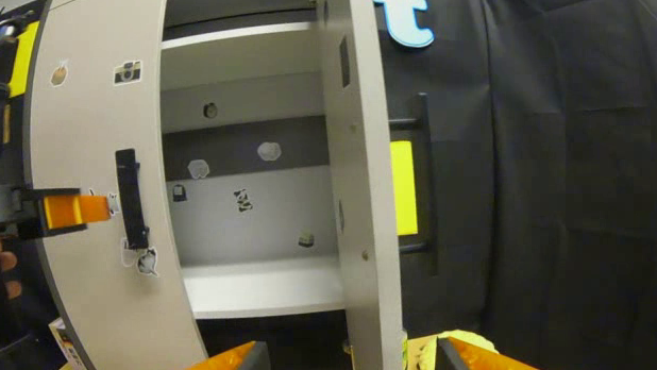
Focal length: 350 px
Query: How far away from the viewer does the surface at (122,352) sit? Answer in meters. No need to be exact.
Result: From the viewpoint of this photo, the surface at (122,352) is 0.43 m away.
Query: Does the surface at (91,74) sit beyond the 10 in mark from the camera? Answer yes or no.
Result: Yes
